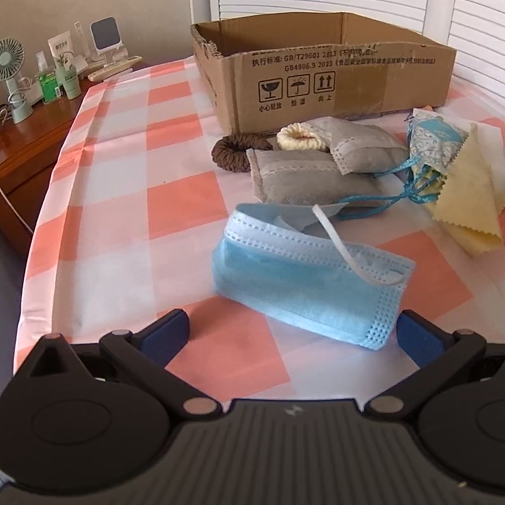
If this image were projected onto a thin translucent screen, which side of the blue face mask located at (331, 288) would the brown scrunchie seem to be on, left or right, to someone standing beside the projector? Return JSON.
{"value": "left"}

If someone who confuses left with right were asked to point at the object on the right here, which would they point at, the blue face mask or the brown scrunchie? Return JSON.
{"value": "the brown scrunchie"}

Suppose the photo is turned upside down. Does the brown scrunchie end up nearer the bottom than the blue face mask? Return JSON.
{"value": "yes"}

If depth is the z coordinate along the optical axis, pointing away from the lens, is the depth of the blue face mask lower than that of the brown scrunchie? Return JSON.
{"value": "yes"}

